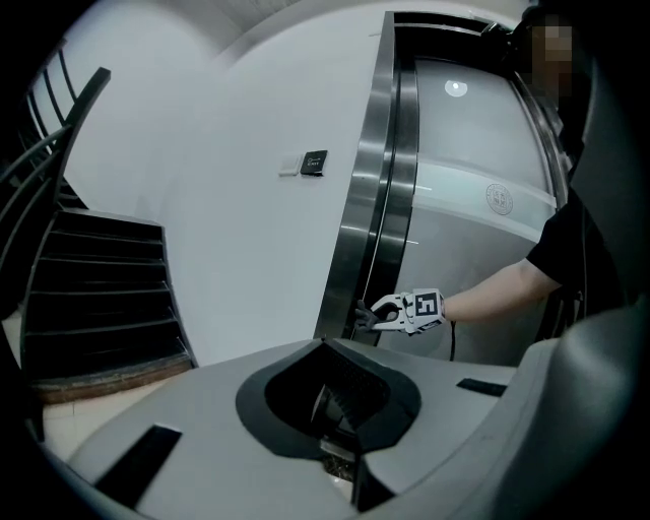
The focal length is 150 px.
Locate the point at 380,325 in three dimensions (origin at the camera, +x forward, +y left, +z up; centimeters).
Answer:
(36.3, -14.6, -18.1)

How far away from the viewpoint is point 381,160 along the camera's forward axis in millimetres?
336

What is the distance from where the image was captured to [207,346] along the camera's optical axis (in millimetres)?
691

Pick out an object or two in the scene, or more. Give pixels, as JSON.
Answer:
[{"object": "dark staircase", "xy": [103, 296]}]

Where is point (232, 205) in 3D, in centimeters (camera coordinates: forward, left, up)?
(63.0, 42.6, 23.3)

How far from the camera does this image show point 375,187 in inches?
13.42

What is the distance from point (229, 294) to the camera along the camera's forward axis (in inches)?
23.70

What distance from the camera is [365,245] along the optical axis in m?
0.345

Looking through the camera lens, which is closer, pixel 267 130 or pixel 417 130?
pixel 417 130

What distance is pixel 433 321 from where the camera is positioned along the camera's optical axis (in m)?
0.280

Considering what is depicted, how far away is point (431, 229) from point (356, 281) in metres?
0.350

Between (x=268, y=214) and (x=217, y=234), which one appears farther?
(x=217, y=234)

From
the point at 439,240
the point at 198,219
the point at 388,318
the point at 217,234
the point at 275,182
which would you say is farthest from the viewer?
the point at 198,219

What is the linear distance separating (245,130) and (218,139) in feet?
1.135

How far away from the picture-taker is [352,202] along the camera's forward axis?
36.4 centimetres

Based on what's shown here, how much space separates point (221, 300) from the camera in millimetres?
626

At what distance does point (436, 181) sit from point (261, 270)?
717 millimetres

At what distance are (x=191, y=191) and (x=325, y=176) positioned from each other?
114.1 cm
